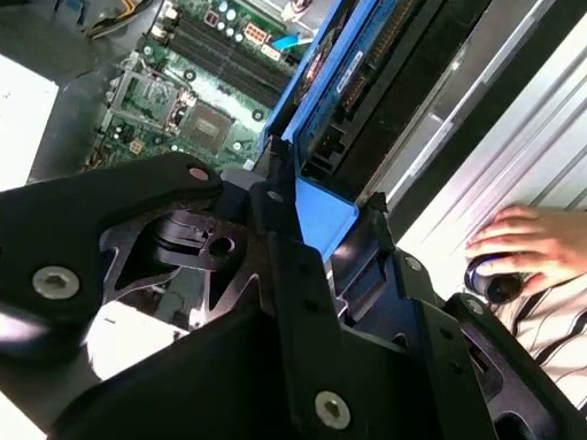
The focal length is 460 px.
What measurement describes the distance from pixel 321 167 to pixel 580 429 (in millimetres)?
94

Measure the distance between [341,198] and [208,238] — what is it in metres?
0.05

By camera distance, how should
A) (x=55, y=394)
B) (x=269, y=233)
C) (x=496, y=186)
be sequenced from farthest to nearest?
(x=496, y=186) > (x=269, y=233) > (x=55, y=394)

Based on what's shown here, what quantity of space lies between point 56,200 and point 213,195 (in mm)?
35

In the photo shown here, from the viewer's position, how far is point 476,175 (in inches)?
20.04

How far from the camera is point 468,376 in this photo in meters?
0.09

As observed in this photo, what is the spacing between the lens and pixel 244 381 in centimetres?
7.0

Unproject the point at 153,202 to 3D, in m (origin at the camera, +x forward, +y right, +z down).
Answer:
(0.091, -0.028, -0.003)

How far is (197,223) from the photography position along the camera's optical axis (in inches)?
4.04

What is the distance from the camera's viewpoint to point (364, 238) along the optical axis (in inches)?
5.36

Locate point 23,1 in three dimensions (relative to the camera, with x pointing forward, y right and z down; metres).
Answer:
(0.417, -0.249, -0.201)

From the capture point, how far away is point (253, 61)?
430mm

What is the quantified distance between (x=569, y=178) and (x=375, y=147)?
1.534ft

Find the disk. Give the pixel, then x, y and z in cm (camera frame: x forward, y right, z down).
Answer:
(380, 52), at (13.2, 2.5, -4.9)

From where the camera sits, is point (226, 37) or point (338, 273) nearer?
point (338, 273)

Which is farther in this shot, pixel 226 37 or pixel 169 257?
pixel 226 37

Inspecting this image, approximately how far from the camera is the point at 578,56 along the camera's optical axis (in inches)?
17.67

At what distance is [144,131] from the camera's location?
18.37 inches
